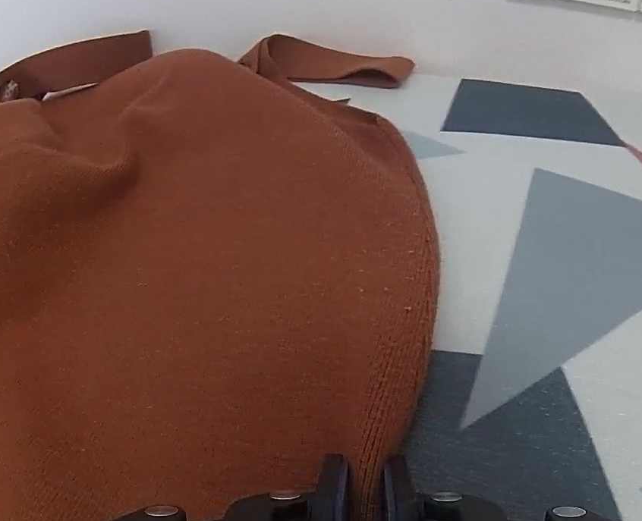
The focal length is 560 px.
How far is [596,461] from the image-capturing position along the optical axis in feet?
0.532

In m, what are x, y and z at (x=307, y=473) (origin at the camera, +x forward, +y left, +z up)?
(0.143, 0.004, -0.056)

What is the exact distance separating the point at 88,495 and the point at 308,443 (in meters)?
0.068

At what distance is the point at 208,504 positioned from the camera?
5.54 inches

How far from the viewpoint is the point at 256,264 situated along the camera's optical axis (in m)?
0.202

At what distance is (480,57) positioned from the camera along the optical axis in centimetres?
36.0

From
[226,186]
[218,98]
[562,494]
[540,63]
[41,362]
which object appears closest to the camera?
[562,494]

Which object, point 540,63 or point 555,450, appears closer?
point 555,450

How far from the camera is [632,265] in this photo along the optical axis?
0.224 m

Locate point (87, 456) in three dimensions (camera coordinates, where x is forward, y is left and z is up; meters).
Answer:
(0.156, 0.073, -0.057)

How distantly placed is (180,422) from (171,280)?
6.0 cm

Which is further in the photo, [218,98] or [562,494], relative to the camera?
[218,98]

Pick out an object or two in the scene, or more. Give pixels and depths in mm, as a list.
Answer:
- patterned table [620,415]: 173 mm
- rust-brown knitted garment [127,302]: 199 mm

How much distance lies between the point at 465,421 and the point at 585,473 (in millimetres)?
45

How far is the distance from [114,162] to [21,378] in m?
0.119

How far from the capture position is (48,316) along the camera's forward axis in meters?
0.200

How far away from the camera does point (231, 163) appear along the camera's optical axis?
0.247 metres

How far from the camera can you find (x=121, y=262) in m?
0.215
